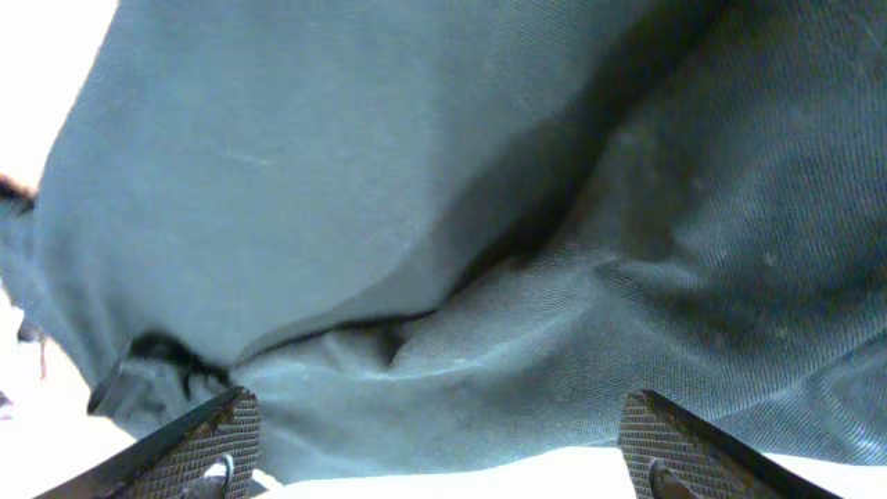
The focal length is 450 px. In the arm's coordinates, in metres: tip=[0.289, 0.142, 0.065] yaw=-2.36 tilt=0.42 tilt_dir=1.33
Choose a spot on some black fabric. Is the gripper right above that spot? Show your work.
Black fabric: pixel (469, 215)
Going straight down, the gripper lands at: (521, 226)
Offset right in the picture ≈ -0.019 m
Offset up in the picture ≈ -0.001 m
Picture right, in the arm's axes = (cos(yaw), sin(yaw)) = (cos(-2.36), sin(-2.36)) = (-0.710, -0.704)
Picture up, in the arm's axes = (-sin(yaw), cos(yaw)) = (0.704, -0.710)
Move = offset right × picture right + offset up × picture up = -0.019 × (-0.710, -0.704) + (-0.001) × (0.704, -0.710) = (0.013, 0.014) m
New position = tip + move = (0.289, 0.142) + (0.013, 0.014) = (0.302, 0.156) m
Distance to move = √(0.013² + 0.014²) = 0.019 m
Lined up (within 0.02 m)? 0.019 < 0.02, so yes
